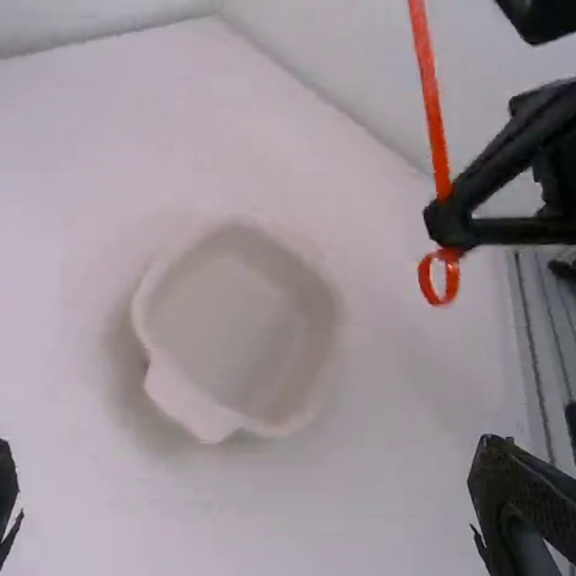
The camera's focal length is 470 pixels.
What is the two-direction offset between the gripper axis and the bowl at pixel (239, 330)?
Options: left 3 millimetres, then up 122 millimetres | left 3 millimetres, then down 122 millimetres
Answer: left 3 millimetres, then down 122 millimetres
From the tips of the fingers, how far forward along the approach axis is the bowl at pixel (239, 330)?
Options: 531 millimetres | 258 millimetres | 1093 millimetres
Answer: 258 millimetres
